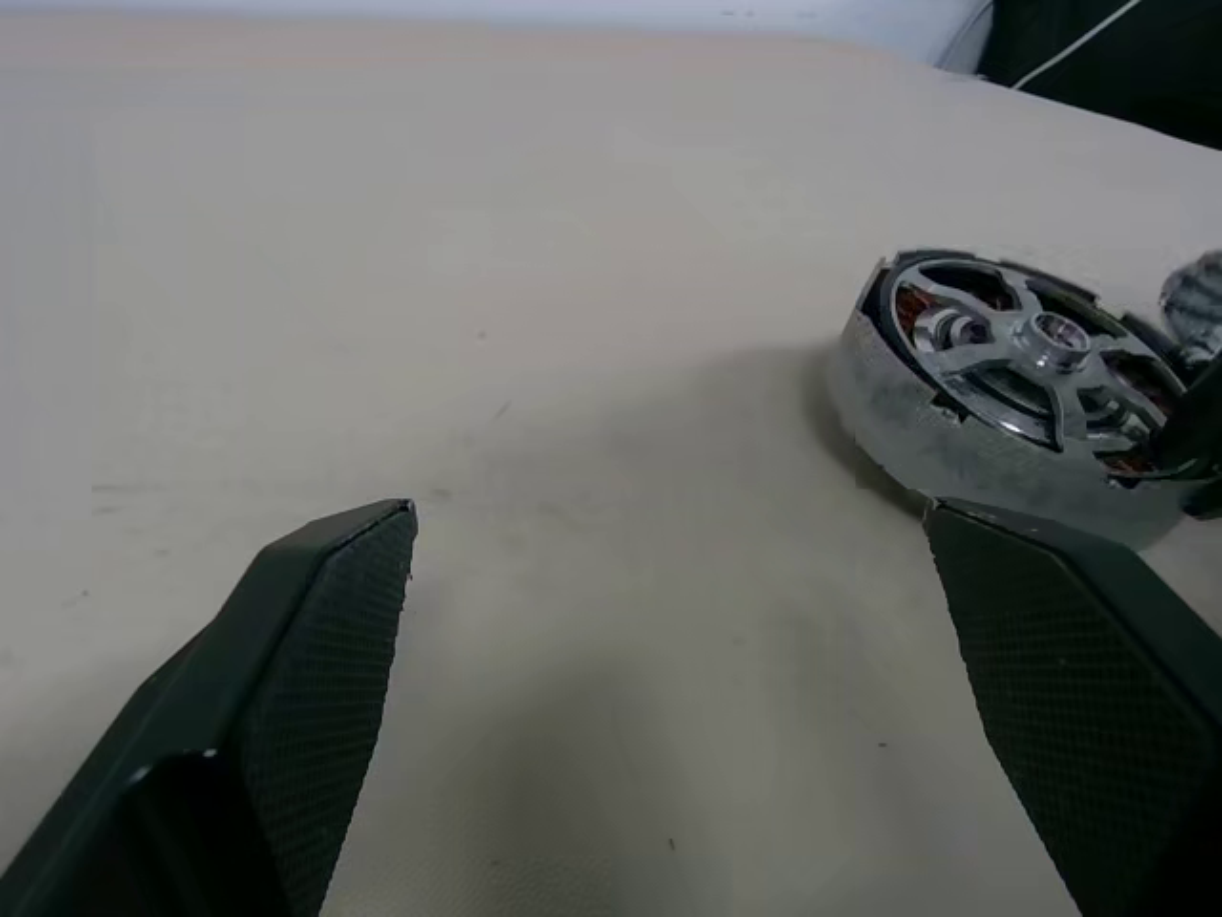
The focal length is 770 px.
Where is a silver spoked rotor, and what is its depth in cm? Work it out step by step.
Location: (1028, 358)
Edge pixels: (885, 296), (1165, 412)
Span in the image = sqrt((1165 - 885)^2 + (412 - 296)^2) = 303 px
Real span ≈ 6.6 cm
Distance from the camera = focal length * real span / span in the image = 770 * 6.6 / 303 = 16.8 cm
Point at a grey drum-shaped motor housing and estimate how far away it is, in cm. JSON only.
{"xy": [930, 438], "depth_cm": 16.4}
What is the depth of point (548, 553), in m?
0.152
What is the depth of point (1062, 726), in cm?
7.3
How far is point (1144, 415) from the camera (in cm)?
16.4
